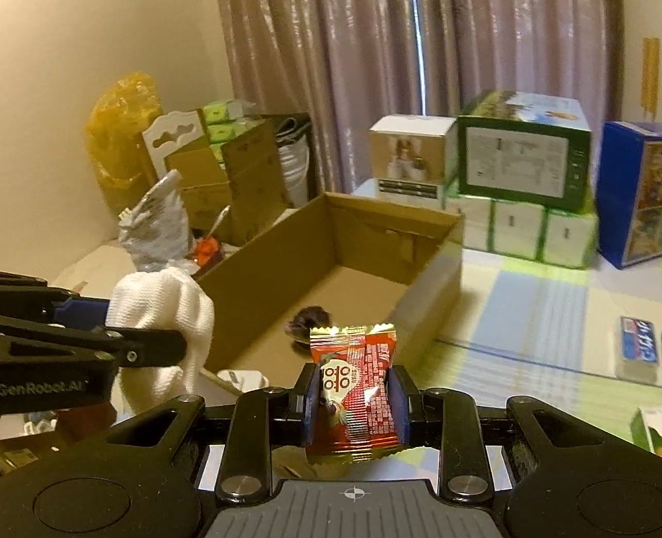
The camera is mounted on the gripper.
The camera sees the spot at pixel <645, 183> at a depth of 42.7 cm.
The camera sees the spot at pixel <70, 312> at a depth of 17.8 cm.
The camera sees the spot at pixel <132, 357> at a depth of 14.9 cm.
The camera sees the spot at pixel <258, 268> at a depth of 49.0 cm.
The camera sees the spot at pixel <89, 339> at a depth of 12.6 cm.
